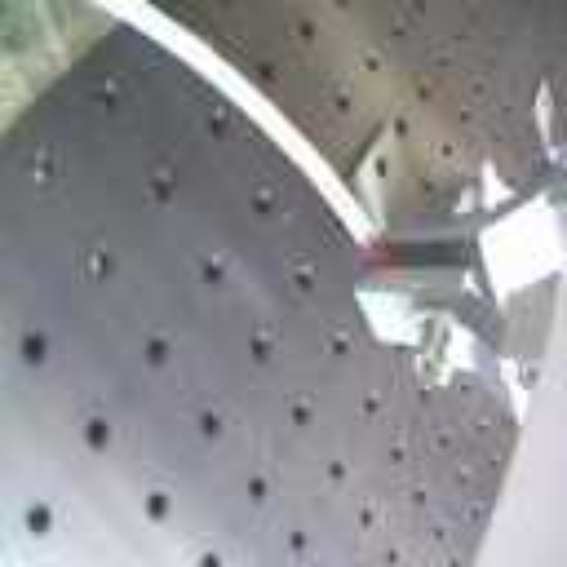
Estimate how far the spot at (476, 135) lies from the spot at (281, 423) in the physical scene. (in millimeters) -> 160 millimetres
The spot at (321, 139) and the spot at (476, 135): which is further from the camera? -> the spot at (476, 135)
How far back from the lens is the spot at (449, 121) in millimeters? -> 215 millimetres
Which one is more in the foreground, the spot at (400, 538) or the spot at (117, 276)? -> the spot at (117, 276)
